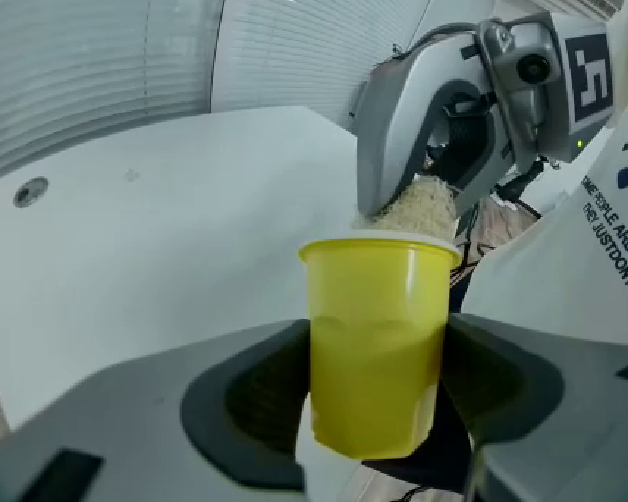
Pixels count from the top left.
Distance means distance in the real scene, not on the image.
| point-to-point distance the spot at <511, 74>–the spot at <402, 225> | 10.1 cm |
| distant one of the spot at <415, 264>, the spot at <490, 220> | the spot at <490, 220> |
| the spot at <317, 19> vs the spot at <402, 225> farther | the spot at <317, 19> |
